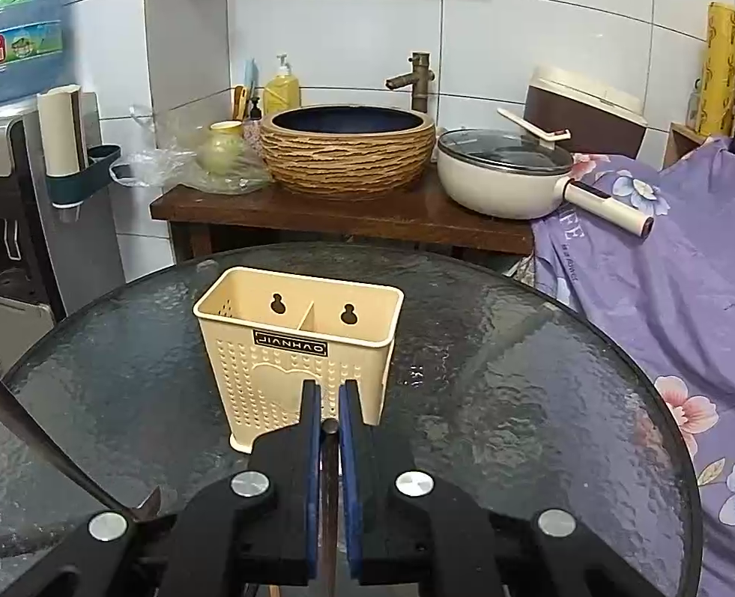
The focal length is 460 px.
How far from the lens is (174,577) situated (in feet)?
0.18

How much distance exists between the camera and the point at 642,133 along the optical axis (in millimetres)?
897

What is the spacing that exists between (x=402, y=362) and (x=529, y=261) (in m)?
0.45

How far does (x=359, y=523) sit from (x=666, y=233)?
84.5 centimetres

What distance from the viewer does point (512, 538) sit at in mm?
73

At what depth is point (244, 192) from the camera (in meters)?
0.95

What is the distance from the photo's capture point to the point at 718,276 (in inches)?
25.59

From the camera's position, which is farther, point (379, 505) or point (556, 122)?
point (556, 122)

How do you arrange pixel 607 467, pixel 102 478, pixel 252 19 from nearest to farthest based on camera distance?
pixel 102 478 → pixel 607 467 → pixel 252 19

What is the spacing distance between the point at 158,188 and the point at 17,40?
48.5 cm

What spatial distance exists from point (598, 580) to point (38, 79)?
109.0cm

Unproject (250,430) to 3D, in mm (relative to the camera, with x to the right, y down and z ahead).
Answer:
(-101, 117, 386)

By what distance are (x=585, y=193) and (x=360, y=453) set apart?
2.673 ft

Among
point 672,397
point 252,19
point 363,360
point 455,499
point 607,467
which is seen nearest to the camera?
point 455,499

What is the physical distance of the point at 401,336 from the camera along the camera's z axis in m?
0.56

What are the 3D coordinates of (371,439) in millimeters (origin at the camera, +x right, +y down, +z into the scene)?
(1, 31, 99)

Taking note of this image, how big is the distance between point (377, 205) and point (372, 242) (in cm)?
7.7

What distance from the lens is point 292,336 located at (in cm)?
30.7

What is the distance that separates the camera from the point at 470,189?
32.98 inches

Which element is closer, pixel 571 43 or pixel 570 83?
pixel 570 83

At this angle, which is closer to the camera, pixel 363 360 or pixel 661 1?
pixel 363 360

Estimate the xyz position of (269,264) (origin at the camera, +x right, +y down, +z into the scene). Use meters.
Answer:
(-0.152, -0.052, 0.704)

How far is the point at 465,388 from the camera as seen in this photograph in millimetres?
490
